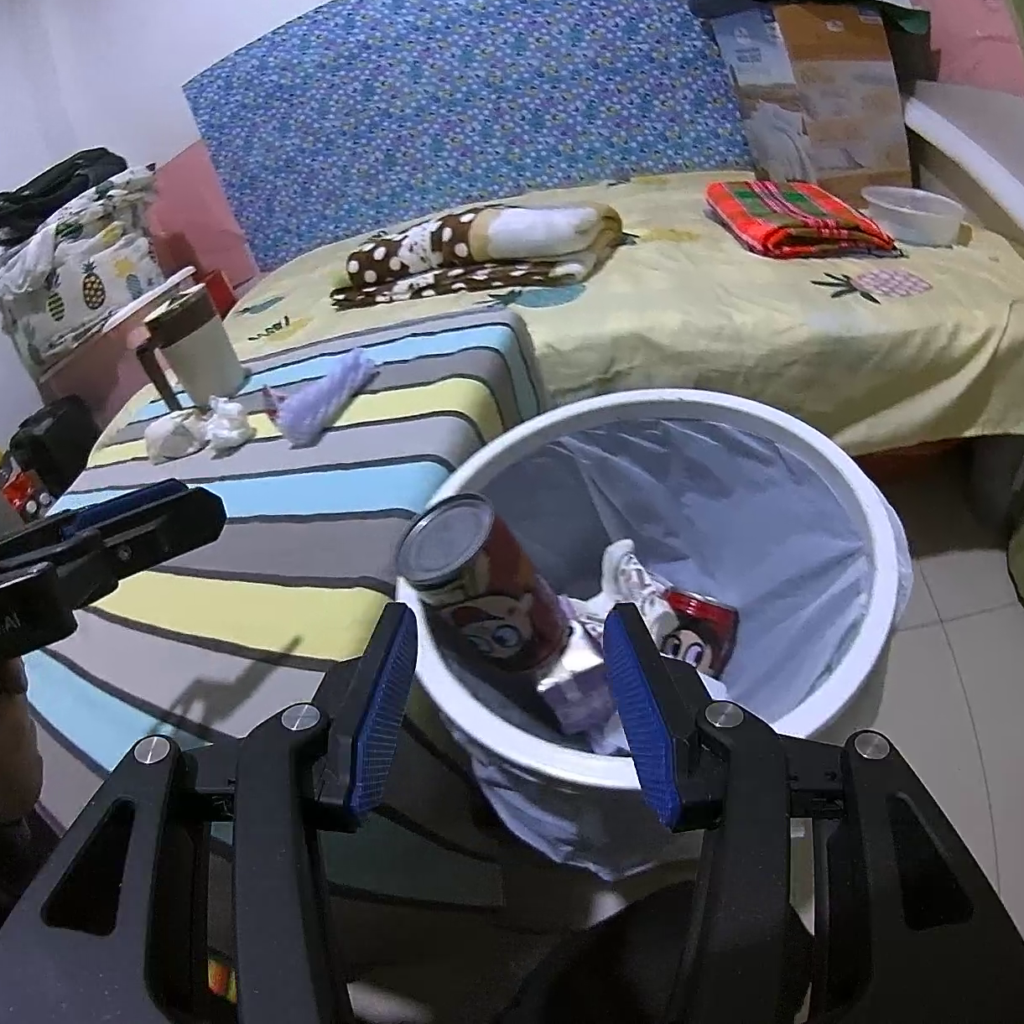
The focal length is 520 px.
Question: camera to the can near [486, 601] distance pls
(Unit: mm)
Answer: 219 millimeters

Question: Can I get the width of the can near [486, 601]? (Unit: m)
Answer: 0.055 meters

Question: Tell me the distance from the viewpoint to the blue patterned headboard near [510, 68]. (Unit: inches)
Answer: 42.0 inches

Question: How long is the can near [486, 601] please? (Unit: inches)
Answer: 3.7 inches

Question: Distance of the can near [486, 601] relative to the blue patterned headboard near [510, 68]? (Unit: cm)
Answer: 147.8 centimeters

